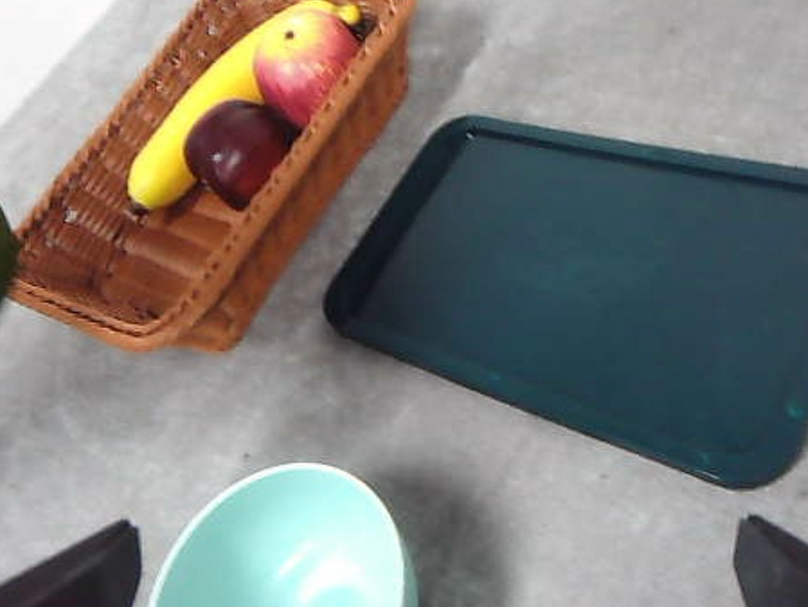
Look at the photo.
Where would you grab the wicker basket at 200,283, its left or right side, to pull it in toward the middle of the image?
Right
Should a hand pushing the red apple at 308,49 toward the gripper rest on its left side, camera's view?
Yes
